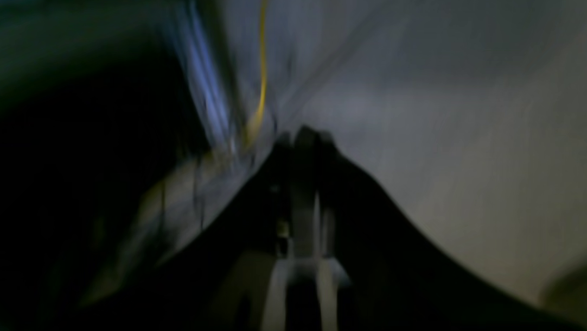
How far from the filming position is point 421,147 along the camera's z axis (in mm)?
617

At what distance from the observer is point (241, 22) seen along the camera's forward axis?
50.8cm

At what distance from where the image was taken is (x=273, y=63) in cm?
54.2

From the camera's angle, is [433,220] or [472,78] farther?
[433,220]

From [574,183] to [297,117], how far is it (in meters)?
0.657

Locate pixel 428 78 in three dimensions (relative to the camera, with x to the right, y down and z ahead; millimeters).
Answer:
(249, -160, 535)

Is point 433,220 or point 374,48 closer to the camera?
point 374,48

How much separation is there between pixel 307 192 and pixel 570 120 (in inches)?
28.53

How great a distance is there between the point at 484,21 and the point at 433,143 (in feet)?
0.779

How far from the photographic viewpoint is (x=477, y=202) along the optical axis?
2.272 feet

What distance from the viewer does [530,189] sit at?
659 mm

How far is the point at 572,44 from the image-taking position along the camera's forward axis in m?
0.481

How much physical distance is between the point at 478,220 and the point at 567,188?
0.204 metres

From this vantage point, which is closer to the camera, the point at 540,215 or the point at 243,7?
the point at 243,7

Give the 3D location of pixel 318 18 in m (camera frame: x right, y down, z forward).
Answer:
(0.042, -0.244, 0.497)

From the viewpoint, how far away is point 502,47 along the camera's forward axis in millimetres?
494

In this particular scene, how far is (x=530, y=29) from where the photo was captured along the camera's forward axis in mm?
475

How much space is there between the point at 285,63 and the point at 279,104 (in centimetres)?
8.1

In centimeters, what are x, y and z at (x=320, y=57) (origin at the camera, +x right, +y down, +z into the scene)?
(5.0, -19.2, 53.1)

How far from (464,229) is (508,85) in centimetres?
38.8

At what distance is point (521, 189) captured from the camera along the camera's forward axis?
0.661 meters
